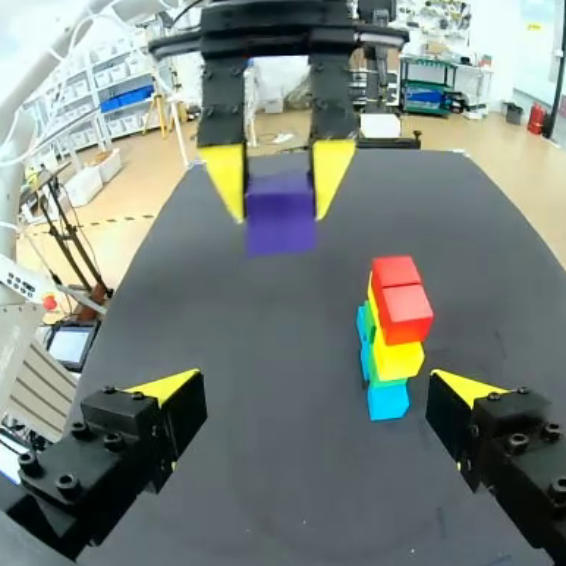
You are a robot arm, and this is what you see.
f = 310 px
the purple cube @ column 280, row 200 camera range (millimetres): 135
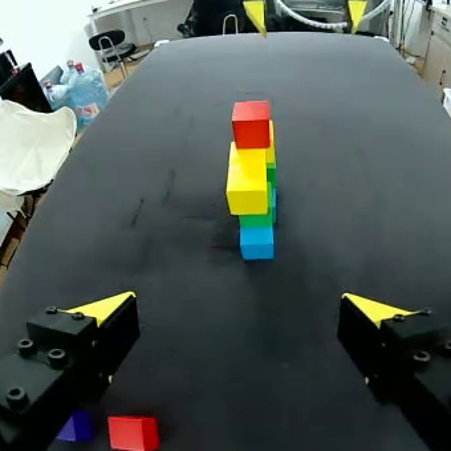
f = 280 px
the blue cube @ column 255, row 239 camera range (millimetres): 251
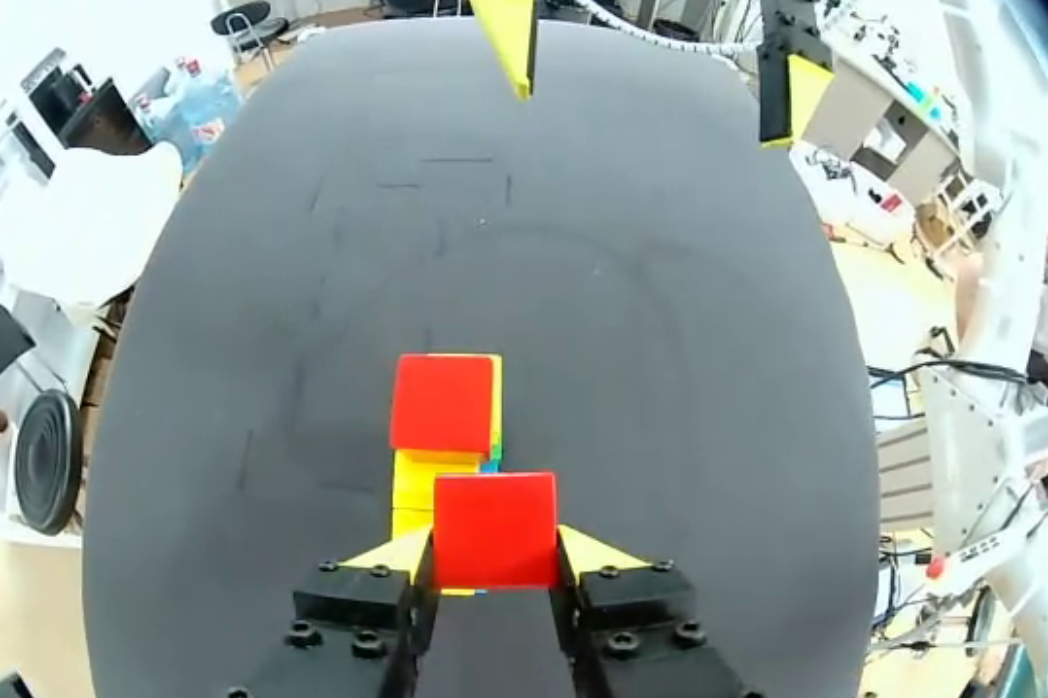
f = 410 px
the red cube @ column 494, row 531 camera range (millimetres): 98
